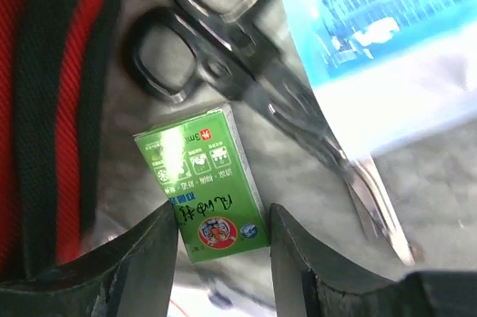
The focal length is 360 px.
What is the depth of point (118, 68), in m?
0.137
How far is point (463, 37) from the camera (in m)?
0.102
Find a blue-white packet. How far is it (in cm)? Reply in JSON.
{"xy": [406, 36], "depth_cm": 10.4}
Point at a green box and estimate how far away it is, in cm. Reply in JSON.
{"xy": [194, 154], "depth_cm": 13.1}
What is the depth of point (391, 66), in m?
0.109
